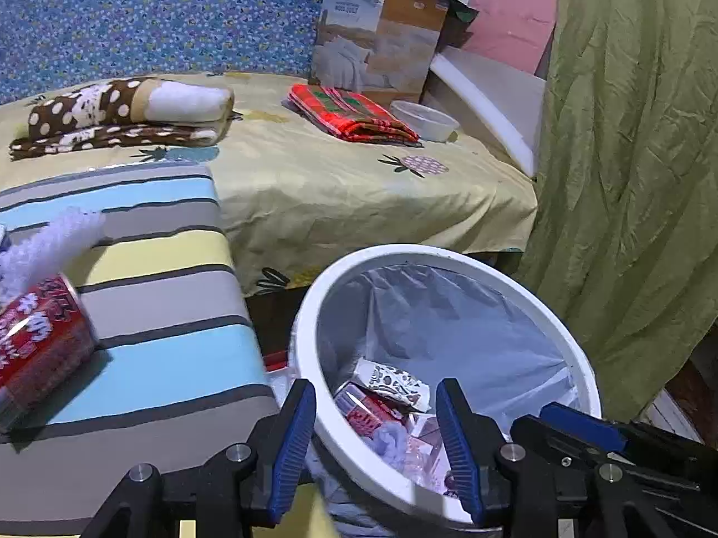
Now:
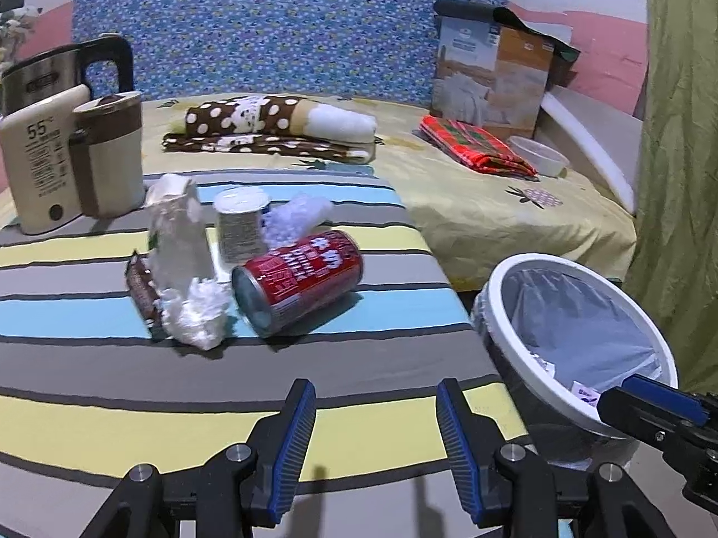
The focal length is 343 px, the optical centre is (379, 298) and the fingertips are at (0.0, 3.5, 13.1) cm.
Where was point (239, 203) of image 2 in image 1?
out of view
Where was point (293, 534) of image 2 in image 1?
out of view
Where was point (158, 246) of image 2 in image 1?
out of view
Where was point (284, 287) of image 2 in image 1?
out of view
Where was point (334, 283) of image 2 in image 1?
[53, 357]
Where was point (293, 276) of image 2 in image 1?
out of view
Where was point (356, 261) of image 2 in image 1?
[75, 319]
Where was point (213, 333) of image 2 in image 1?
out of view
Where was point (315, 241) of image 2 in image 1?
[23, 301]
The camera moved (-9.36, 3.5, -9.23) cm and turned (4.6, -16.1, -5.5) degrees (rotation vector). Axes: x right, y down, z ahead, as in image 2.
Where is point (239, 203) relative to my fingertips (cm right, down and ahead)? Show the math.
Match in image 1: out of view, so can't triangulate
Depth ≈ 24.2 cm
Right of the camera ≈ -10.8 cm
Down from the camera ≈ -7.4 cm
From the fingertips = (right, down, depth) - fingertips = (-10.8, -7.4, 24.2) - (0.0, 3.5, 13.1) = (-10.8, -10.9, 11.1) cm
Between the fingers? no
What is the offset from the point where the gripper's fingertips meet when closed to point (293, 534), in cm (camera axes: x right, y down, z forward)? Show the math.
Match in image 1: out of view, so can't triangulate
Depth ≈ 13.3 cm
Right of the camera ≈ -4.2 cm
Down from the camera ≈ 11.4 cm
From the fingertips = (right, down, depth) - fingertips = (-4.2, 11.4, 13.3) - (0.0, 3.5, 13.1) = (-4.2, 7.9, 0.2) cm
Between the fingers? no
